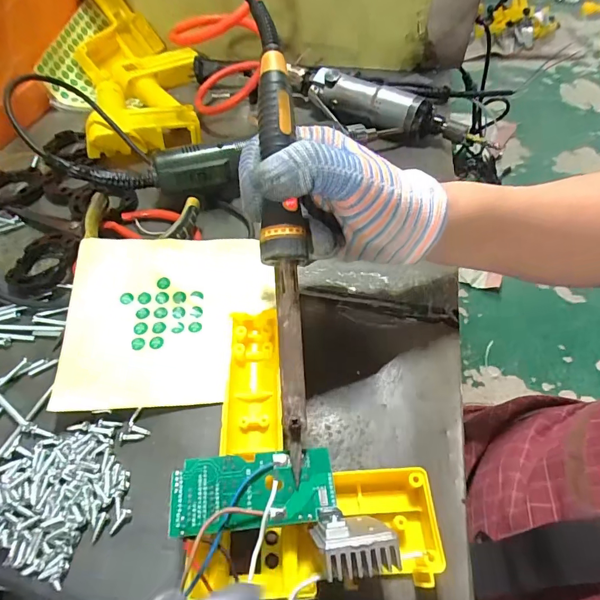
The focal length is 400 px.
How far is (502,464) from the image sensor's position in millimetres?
325

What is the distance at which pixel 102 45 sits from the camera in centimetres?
55.8

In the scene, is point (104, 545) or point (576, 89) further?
point (576, 89)

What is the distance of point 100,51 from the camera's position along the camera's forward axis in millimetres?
565

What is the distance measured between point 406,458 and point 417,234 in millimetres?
130

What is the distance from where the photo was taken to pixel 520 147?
1.73 m

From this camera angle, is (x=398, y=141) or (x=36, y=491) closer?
(x=36, y=491)

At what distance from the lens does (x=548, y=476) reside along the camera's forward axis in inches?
11.19

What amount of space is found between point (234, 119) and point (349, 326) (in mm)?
336

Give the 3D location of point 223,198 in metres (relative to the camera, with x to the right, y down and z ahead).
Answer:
(-0.071, -0.094, 0.377)

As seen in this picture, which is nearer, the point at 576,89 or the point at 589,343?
the point at 589,343

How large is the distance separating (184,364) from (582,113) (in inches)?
95.72

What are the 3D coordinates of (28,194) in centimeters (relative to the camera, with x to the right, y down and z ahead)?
(-26.3, -10.2, 39.2)

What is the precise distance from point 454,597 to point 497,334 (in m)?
1.08

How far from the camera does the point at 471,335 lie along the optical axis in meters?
1.16

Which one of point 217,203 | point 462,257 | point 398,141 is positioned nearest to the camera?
point 462,257

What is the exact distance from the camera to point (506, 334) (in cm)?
116.0

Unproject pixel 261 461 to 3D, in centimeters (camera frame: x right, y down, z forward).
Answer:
(-1.9, 8.1, 20.2)

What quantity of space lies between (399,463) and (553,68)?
2679 millimetres

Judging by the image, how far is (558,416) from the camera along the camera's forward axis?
1.138ft

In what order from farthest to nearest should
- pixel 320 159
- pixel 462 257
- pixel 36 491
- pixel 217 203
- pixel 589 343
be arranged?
pixel 589 343 > pixel 217 203 > pixel 462 257 > pixel 36 491 > pixel 320 159

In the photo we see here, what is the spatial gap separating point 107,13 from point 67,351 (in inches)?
20.59

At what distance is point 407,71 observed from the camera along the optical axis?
1.799 ft
